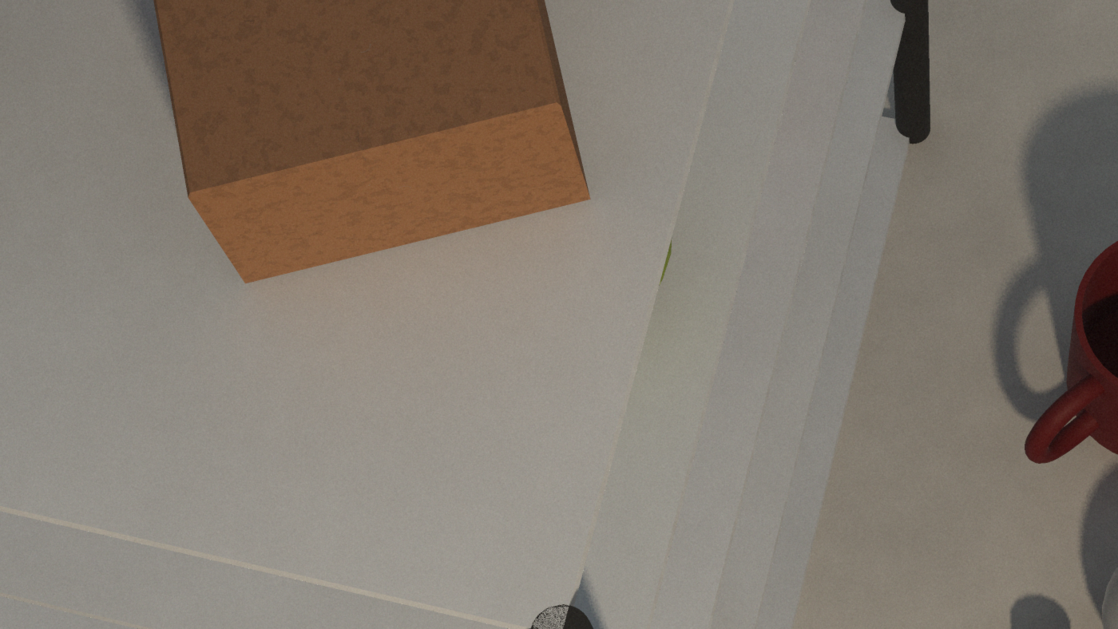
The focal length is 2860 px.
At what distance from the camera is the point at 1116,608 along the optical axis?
117.3 centimetres

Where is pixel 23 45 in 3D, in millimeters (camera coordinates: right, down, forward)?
(-147, -74, 784)

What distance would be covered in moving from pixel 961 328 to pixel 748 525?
206 millimetres

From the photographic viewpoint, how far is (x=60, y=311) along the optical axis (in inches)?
29.75

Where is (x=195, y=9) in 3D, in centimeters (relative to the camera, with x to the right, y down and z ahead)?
(-9.0, -7.6, 71.1)

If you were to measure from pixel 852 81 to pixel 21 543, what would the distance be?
1.461ft

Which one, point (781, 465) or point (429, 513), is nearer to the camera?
point (429, 513)

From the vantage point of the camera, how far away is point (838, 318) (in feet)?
4.192

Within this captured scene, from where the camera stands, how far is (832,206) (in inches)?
45.53

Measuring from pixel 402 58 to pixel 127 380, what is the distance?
11.9 centimetres

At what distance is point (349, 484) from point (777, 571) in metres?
0.538

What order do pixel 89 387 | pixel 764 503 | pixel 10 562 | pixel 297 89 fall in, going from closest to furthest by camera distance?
pixel 297 89 < pixel 89 387 < pixel 10 562 < pixel 764 503

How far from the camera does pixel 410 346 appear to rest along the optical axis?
74.0 cm

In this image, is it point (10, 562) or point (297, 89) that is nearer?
point (297, 89)

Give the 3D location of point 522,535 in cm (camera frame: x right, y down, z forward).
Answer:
(-0.9, 5.5, 71.9)

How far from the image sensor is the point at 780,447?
112.5 centimetres

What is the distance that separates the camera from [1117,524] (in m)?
1.237

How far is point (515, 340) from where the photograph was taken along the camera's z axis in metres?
0.737

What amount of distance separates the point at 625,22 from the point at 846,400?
52.6 cm

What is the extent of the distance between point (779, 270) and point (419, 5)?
33.3cm

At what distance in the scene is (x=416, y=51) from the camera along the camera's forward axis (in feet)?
2.293

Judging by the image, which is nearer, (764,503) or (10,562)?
(10,562)

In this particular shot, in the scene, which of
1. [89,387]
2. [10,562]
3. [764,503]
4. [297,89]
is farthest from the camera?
[764,503]
